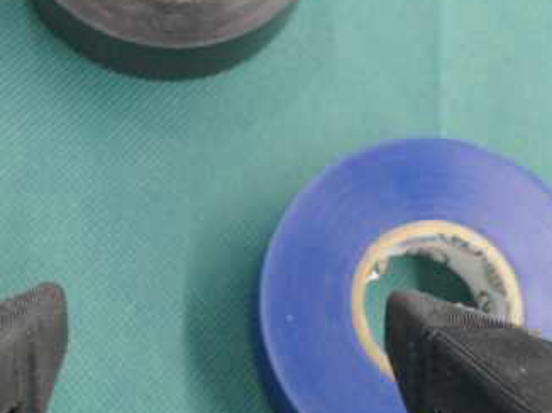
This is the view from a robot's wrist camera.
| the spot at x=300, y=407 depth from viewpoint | 214 millimeters |
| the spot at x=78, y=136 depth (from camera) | 240 millimeters |
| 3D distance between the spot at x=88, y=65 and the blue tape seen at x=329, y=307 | 79 millimeters |
